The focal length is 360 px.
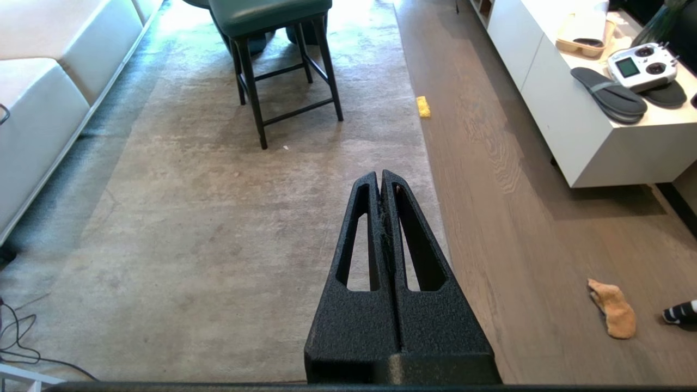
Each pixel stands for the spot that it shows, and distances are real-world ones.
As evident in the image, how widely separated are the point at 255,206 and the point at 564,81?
50.95 inches

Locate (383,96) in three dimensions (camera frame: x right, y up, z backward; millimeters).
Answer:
(192, 571, -1858)

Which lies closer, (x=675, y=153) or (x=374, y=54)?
(x=675, y=153)

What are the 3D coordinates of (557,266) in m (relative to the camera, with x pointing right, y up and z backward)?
(0.748, -0.223, -1.243)

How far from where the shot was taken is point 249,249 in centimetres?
133.9

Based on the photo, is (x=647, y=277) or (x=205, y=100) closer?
(x=647, y=277)

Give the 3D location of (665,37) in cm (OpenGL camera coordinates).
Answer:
(113.7, 59.5, -123.8)

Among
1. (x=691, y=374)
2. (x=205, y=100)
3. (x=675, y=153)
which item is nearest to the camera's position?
(x=691, y=374)

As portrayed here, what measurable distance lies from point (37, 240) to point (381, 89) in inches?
66.83

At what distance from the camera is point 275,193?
1497 millimetres

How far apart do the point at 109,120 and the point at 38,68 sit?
42.7cm

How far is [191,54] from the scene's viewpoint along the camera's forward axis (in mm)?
2194

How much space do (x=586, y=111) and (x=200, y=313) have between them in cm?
149.3

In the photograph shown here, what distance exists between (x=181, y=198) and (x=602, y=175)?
1.654 m

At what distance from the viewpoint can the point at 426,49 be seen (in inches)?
83.93

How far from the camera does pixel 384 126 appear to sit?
1.719 meters

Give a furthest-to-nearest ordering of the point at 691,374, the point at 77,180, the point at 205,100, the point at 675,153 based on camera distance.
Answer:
1. the point at 205,100
2. the point at 77,180
3. the point at 675,153
4. the point at 691,374

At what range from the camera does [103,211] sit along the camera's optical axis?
147.6 centimetres

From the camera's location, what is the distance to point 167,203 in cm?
149.0

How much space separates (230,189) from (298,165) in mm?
311

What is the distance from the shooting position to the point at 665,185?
1393 millimetres

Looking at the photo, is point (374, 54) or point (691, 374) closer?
point (691, 374)

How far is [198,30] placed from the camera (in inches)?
93.70
